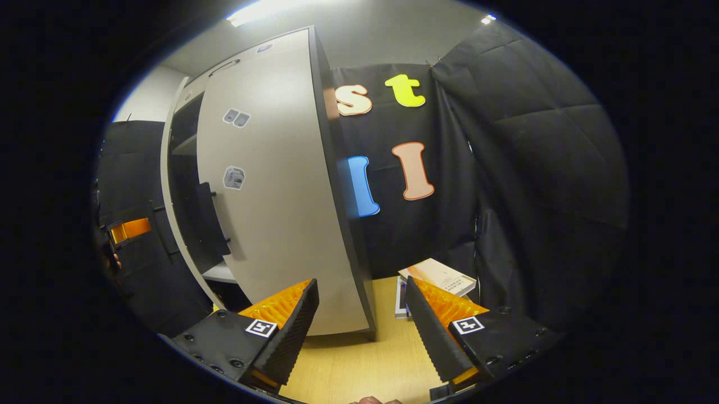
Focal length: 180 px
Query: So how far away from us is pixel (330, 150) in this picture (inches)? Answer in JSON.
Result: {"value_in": 10.6}
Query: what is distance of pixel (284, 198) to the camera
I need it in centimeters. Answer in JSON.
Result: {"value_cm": 26.5}
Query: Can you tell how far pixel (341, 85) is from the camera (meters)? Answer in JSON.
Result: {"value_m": 0.757}
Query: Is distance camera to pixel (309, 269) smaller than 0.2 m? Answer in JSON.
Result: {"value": false}
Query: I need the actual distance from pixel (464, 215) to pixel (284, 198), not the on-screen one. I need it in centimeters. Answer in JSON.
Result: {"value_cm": 83.8}
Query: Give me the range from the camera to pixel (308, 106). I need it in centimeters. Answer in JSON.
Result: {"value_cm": 24.9}
